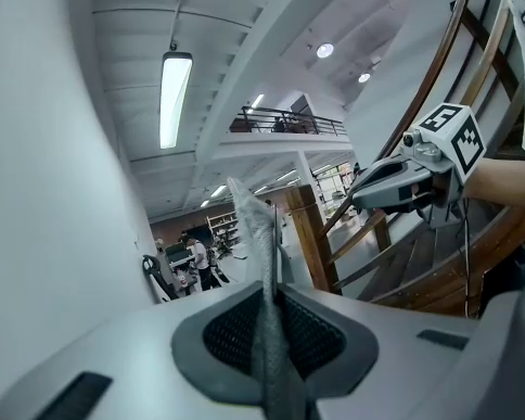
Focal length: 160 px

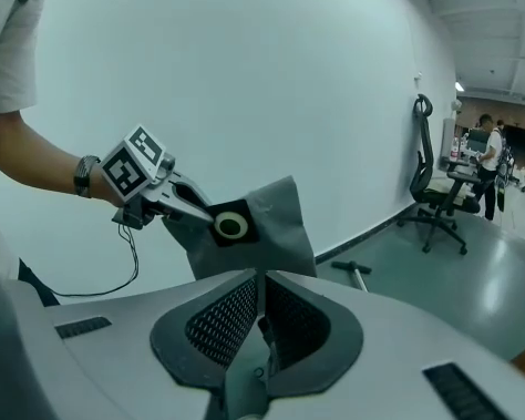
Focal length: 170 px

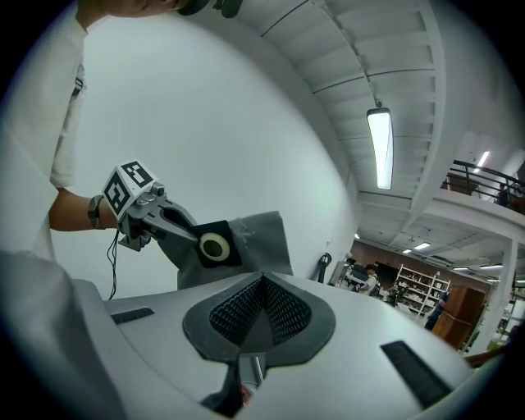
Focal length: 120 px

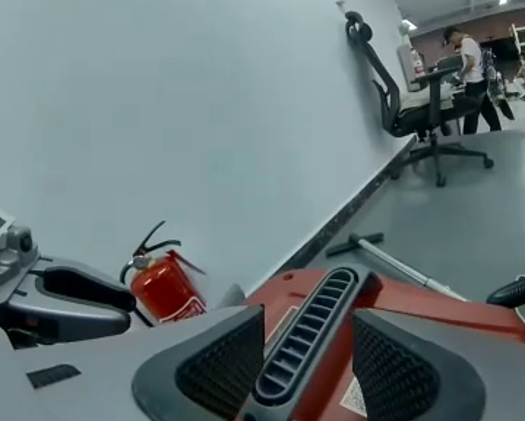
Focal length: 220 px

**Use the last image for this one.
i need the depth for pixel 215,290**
0.69 metres

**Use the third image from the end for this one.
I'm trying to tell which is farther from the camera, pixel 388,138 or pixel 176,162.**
Pixel 388,138

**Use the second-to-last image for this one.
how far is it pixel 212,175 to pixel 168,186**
0.21 metres

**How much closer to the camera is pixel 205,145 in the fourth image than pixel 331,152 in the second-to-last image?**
0.55 metres

